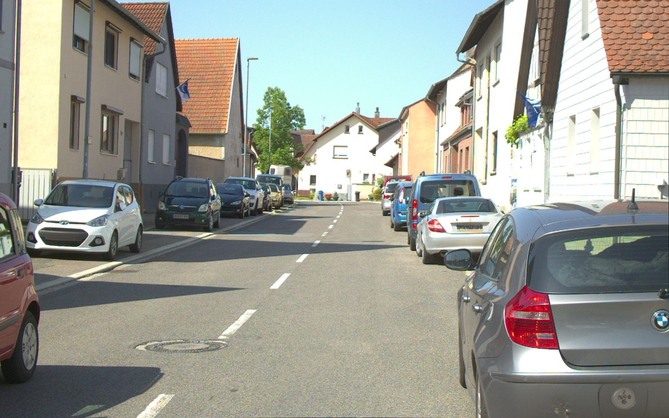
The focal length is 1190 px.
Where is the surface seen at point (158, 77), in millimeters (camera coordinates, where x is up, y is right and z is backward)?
(4964, -6812, -46767)

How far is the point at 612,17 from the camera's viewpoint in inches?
783

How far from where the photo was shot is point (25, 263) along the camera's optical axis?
924 centimetres

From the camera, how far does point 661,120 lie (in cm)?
1874

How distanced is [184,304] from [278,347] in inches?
168

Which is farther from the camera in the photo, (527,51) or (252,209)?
(252,209)

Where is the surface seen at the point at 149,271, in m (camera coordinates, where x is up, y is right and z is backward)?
(-1.17, -3.26, -21.27)

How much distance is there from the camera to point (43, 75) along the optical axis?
33.9m

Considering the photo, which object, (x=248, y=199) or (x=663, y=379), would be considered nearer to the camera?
(x=663, y=379)

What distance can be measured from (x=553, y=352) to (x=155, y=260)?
1863 cm

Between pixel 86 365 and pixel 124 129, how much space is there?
32.4 meters

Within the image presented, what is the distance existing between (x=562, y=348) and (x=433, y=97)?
7173cm

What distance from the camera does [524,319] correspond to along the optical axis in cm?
581

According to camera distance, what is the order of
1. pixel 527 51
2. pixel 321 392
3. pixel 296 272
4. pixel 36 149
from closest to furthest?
pixel 321 392
pixel 296 272
pixel 36 149
pixel 527 51

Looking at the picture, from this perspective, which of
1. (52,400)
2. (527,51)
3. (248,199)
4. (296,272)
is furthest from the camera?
(248,199)

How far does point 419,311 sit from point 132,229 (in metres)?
10.3

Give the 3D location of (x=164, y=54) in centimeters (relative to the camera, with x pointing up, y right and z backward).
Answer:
(578, -648, -4630)

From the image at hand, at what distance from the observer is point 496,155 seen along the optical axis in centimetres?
4323

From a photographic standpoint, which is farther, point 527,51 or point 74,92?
point 527,51

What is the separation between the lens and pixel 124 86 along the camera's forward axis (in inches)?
1620

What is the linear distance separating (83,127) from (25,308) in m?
27.7

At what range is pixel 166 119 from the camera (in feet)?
163

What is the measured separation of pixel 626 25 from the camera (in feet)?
64.6
